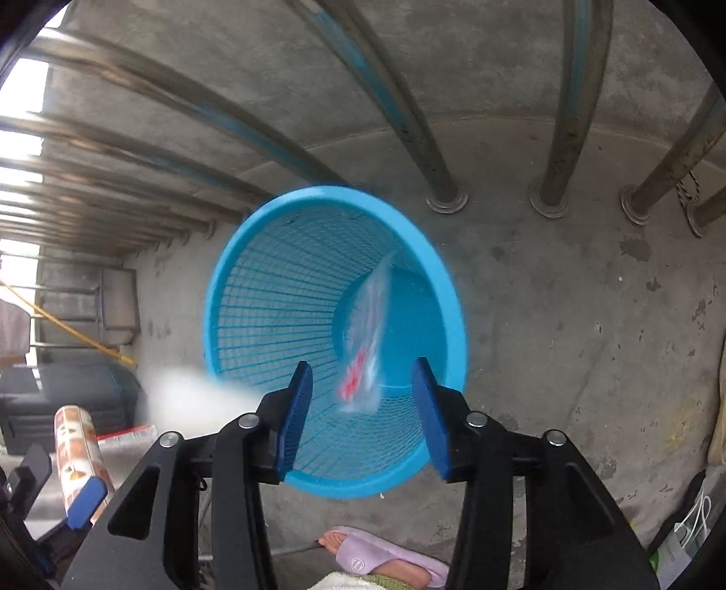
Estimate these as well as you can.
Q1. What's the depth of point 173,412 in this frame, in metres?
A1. I'd estimate 0.74 m.

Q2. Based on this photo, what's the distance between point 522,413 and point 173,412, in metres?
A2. They're about 0.99 m apart.

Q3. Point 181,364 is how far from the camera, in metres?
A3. Somewhere near 0.70 m.

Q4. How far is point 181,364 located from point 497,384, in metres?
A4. The distance is about 0.81 m.

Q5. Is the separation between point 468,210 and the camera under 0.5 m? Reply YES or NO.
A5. YES

